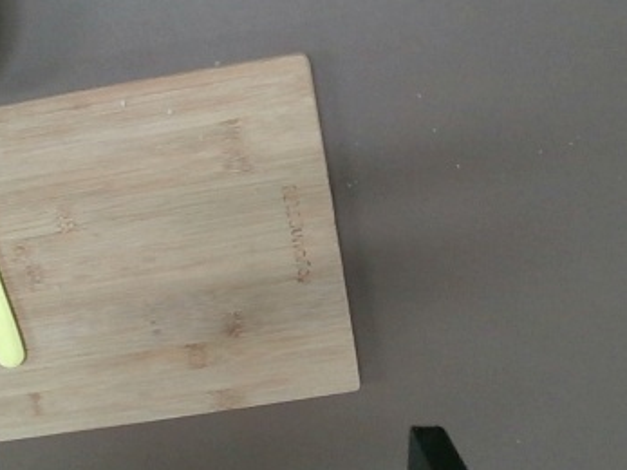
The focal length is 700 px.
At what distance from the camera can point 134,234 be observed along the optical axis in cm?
46.4

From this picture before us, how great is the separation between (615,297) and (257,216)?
25.7 cm

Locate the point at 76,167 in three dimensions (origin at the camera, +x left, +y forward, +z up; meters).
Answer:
(0.157, 0.449, 0.045)

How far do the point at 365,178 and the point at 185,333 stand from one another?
16.4 cm

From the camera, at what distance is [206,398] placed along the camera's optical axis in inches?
19.78

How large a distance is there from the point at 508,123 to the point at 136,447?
353mm

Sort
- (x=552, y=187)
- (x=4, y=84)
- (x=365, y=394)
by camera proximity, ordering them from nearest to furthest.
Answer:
(x=4, y=84) < (x=552, y=187) < (x=365, y=394)

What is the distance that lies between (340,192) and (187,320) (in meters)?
0.14

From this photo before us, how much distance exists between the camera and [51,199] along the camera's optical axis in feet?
1.49

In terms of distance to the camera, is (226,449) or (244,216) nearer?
(244,216)

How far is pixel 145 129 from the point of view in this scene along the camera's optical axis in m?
0.45

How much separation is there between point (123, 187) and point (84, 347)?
0.396 feet

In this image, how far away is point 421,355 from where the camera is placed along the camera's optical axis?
1.695 feet

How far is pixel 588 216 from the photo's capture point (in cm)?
49.5

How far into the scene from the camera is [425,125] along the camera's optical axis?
0.47m

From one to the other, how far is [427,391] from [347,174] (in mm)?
170

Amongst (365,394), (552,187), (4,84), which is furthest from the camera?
(365,394)

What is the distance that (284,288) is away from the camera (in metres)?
0.48

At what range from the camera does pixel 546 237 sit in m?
0.50

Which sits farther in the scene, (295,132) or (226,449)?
(226,449)

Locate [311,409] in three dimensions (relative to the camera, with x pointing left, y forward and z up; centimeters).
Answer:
(0.3, 52.3, -12.6)

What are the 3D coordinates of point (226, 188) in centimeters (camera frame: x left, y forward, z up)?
(5.8, 45.9, 3.1)
